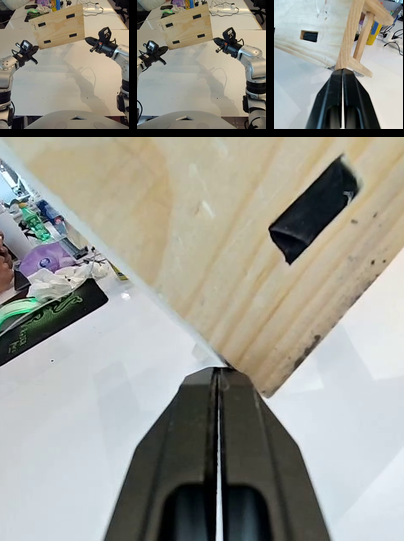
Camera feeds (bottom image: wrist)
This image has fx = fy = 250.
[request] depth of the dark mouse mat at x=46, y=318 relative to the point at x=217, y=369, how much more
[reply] ~47.9 cm
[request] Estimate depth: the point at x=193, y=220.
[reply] ~8.1 cm
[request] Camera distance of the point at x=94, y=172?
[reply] ~6.8 cm
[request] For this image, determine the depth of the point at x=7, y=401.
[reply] ~39.0 cm
